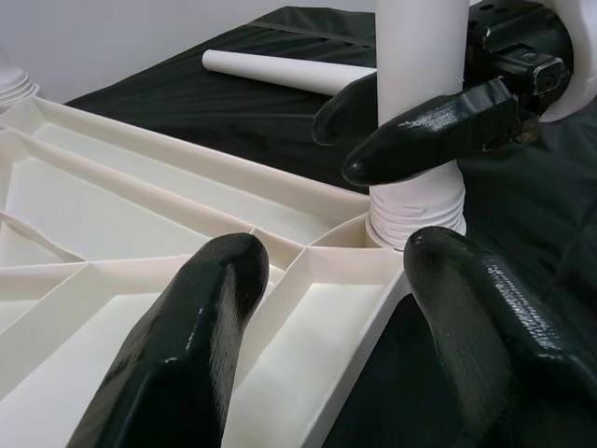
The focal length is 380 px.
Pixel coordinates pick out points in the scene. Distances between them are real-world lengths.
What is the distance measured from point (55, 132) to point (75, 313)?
0.27 m

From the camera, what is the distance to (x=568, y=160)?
10.93 inches

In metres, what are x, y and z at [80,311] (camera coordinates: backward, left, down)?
(-0.194, 0.114, 0.044)

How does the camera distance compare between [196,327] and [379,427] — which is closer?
[196,327]

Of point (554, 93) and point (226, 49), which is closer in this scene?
point (554, 93)

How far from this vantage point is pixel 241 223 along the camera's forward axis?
22.9 centimetres

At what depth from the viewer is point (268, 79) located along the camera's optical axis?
41.1 centimetres

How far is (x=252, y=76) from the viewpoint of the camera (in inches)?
16.61

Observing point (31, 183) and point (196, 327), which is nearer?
point (196, 327)

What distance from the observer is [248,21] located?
0.66 m

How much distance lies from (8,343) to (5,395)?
2.3 centimetres

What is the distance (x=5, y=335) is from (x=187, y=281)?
0.515 ft

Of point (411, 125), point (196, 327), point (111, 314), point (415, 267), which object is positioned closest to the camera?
point (196, 327)

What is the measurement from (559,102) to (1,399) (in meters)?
0.28

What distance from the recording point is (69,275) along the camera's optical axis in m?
0.20

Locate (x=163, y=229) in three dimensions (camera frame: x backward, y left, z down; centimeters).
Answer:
(-24.8, 9.1, 0.2)

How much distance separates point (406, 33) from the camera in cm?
13.8

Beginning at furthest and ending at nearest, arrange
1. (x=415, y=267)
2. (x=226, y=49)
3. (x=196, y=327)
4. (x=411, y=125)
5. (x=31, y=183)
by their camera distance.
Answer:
(x=226, y=49) → (x=31, y=183) → (x=411, y=125) → (x=415, y=267) → (x=196, y=327)

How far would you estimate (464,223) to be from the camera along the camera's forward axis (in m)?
0.20

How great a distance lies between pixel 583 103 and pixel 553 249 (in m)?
0.10

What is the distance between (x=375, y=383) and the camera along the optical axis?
0.17 meters

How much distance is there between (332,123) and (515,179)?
0.15 m

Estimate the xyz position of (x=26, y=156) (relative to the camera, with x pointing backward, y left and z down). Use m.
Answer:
(-0.345, 0.253, -0.064)
